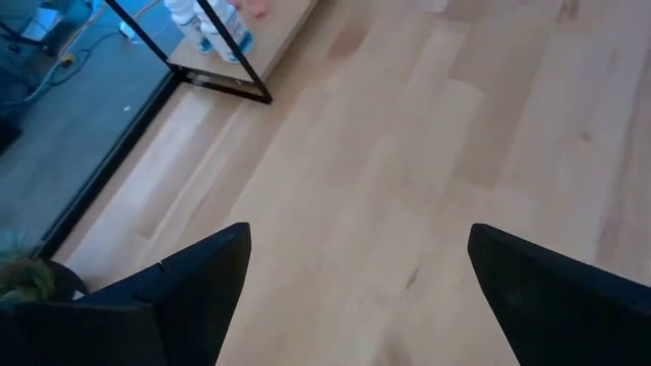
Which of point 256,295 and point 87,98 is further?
point 87,98

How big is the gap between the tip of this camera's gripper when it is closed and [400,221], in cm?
25.8

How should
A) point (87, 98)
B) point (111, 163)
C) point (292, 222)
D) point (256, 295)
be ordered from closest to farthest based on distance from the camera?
1. point (256, 295)
2. point (292, 222)
3. point (111, 163)
4. point (87, 98)

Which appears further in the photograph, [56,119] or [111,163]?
[56,119]

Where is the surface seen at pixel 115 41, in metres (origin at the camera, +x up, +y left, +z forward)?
(1.069, 1.564, 2.392)

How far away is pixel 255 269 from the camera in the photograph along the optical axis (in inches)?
15.05

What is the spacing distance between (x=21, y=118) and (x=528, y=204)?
3.16 meters

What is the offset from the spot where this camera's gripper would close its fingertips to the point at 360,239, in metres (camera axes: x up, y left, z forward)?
(-0.039, -0.025, 0.252)

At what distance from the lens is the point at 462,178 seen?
0.36 metres

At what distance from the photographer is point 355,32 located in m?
0.50

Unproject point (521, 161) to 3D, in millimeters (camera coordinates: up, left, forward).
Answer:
(27, -205, 347)

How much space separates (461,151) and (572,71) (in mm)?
160

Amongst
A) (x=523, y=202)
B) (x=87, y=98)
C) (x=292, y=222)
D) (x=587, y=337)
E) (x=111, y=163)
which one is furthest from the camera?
(x=87, y=98)

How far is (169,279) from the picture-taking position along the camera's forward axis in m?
0.07

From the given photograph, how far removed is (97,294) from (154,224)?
0.44 meters

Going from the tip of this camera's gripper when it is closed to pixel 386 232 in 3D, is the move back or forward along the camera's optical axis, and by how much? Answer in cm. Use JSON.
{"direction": "forward", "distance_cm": 24.7}

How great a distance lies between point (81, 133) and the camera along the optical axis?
204.4 cm

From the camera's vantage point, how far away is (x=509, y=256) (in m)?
0.09

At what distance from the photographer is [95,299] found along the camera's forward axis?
0.197 ft

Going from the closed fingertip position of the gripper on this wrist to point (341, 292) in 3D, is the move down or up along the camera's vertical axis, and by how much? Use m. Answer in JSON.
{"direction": "down", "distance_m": 0.091}

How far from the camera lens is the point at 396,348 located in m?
0.31

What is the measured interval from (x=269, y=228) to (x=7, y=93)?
3.17 m

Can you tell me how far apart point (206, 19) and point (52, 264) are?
1.197ft

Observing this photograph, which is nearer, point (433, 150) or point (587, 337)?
point (587, 337)

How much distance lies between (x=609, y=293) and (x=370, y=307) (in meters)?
0.28

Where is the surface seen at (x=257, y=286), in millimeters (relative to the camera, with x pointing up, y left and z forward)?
(-113, 80, 373)

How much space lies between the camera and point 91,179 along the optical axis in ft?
1.68
